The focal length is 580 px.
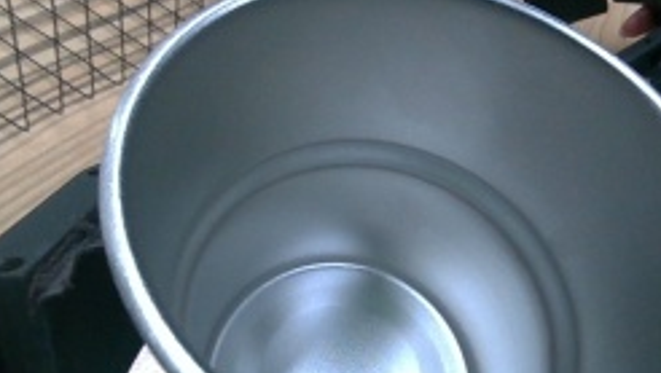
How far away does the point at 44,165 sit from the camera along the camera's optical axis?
0.211 metres

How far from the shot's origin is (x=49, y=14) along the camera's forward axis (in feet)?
0.844

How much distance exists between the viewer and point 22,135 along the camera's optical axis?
21.7 centimetres

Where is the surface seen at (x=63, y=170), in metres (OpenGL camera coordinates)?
(-0.093, 0.006, -0.211)

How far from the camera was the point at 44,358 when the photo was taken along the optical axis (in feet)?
0.225

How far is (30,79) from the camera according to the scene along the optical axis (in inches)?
9.21

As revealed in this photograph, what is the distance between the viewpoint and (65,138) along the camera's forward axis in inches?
8.65

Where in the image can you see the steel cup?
(423, 258)

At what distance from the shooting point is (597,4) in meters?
0.295

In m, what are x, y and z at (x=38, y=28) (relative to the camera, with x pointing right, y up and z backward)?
(-0.121, 0.066, -0.252)

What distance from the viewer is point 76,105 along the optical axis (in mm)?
230
